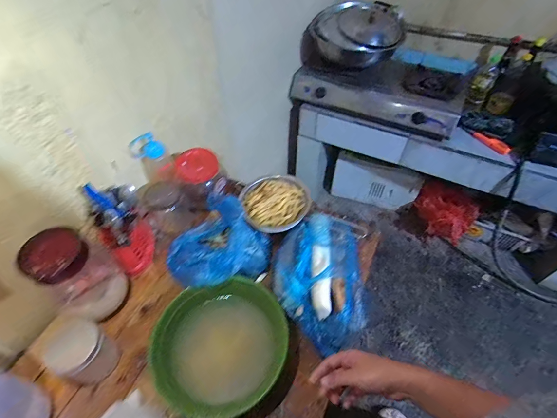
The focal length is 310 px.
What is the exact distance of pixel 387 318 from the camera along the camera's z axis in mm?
1444

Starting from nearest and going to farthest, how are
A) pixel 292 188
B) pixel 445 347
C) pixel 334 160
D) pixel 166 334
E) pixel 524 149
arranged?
1. pixel 166 334
2. pixel 292 188
3. pixel 524 149
4. pixel 445 347
5. pixel 334 160

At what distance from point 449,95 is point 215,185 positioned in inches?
44.43

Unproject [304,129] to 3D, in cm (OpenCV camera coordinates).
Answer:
(13.2, -40.9, 161.6)

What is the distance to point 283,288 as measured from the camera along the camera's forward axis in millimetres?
674

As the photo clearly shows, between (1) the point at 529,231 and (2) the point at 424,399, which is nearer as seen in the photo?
(2) the point at 424,399

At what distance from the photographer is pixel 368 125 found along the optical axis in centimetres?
141.2

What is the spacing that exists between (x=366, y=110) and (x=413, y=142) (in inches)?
9.63

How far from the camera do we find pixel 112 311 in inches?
25.83

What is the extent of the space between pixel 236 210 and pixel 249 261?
118 mm

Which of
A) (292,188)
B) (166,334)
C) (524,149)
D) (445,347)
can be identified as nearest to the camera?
(166,334)

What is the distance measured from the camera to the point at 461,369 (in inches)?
55.21

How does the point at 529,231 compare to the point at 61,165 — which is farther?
the point at 529,231

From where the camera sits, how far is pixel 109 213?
65.2 cm

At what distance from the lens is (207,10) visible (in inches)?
32.07

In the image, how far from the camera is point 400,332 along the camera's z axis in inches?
56.46

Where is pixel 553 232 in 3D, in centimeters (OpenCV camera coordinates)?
(123.2, 10.6, 140.0)

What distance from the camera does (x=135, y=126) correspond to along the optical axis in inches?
29.08

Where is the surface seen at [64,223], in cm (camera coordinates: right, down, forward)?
(-43.4, 2.9, 63.5)

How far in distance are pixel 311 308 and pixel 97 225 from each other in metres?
0.481

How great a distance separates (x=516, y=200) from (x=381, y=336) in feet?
2.715

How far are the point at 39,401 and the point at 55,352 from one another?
11.5 centimetres

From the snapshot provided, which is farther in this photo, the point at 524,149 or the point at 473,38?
the point at 473,38
